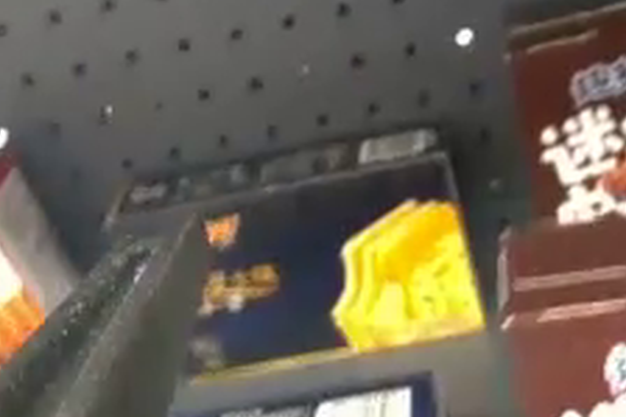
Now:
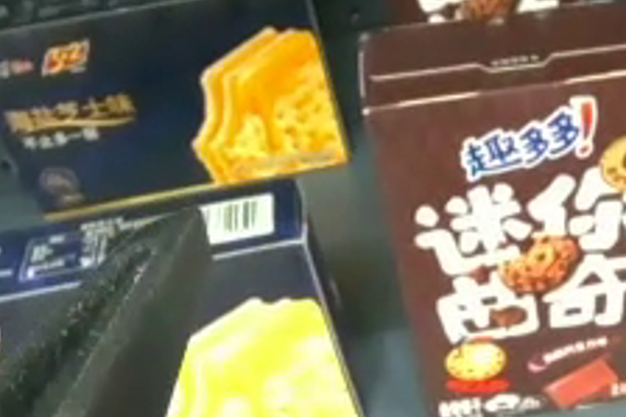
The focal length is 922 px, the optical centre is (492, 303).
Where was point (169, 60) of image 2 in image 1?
[312, 233]
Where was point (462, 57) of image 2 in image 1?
[609, 260]
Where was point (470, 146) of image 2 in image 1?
[619, 354]
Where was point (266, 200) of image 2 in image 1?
[404, 395]
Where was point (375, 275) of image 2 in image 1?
out of view
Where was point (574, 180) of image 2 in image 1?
out of view
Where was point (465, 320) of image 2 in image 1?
out of view
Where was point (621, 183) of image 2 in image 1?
out of view
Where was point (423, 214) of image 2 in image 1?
out of view
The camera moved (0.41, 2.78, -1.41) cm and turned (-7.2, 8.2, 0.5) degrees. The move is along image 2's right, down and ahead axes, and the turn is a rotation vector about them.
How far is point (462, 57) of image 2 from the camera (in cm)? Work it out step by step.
Same point in image 1: (609, 260)
Lens distortion: small
Without the rotation = (609, 260) rotated by (7.2, -8.2, -0.5) degrees = (476, 143)
Shift in y = 143 - 57 = 86 px
Pixels from centre = 143 - 303 = -160 px
Depth = (focal length × move down - pixels from centre × move ahead) / shift = (922 × 2.78 - (-160) × (-1.41)) / 86 = (2563.16 - 225.6) / 86 = 2337.56 / 86 = 27.2 cm
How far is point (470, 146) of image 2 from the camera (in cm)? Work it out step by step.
Same point in image 1: (619, 354)
Lens distortion: small
Without the rotation = (619, 354) rotated by (7.2, -8.2, -0.5) degrees = (486, 237)
Shift in y = 237 - 146 = 91 px
Pixels from centre = 237 - 303 = -66 px
Depth = (focal length × move down - pixels from centre × move ahead) / shift = (922 × 2.78 - (-66) × (-1.41)) / 91 = (2563.16 - 93.06) / 91 = 2470.1 / 91 = 27.1 cm
